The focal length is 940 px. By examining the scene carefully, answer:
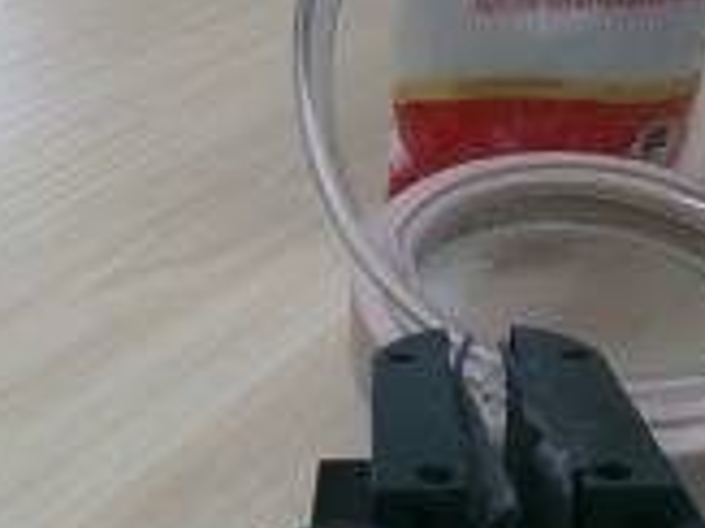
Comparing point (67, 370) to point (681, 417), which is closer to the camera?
point (681, 417)

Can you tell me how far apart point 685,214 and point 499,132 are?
10.5cm

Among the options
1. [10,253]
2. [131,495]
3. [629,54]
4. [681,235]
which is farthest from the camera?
[10,253]

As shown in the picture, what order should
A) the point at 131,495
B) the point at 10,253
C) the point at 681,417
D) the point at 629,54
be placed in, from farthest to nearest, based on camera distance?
1. the point at 10,253
2. the point at 629,54
3. the point at 131,495
4. the point at 681,417

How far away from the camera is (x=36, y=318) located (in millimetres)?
289

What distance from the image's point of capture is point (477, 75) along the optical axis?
265mm

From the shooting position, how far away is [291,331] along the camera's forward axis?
28.5 centimetres

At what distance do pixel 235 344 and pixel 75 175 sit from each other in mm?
116

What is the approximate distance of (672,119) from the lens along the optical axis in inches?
11.12

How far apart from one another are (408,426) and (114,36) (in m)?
0.408

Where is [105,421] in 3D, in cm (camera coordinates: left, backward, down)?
(6.6, -25.3, 4.3)

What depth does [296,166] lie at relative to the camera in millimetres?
363

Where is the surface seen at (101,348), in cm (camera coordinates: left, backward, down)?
(7.3, -27.8, 2.5)

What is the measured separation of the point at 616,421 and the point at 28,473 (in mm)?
193

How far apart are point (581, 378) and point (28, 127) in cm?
33.4

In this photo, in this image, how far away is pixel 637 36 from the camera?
0.260 metres

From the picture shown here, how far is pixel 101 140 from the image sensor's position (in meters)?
0.377

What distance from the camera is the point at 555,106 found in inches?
10.56

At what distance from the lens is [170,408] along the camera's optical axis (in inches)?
10.14

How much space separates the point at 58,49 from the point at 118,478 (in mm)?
265

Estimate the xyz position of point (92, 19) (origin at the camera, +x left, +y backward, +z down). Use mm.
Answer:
(124, -471, -117)
